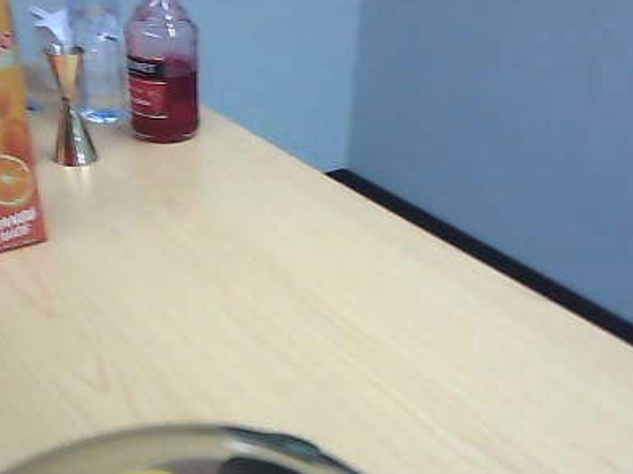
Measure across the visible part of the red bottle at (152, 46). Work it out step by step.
Physical size ≈ 8.2 cm
Endpoints: (127, 47), (196, 46)
Apparent size = √((196 - 127)² + (47 - 46)²) = 69 px
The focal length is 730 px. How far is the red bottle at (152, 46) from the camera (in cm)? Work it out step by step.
Distance from the camera = focal length × physical size / apparent size = 730 × 8.2 / 69 = 86.8 cm
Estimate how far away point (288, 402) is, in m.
0.531
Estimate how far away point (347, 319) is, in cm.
61.9
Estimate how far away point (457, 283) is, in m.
0.670
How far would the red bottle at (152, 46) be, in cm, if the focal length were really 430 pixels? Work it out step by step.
Distance from the camera = focal length × physical size / apparent size = 430 × 8.2 / 69 = 51.1 cm
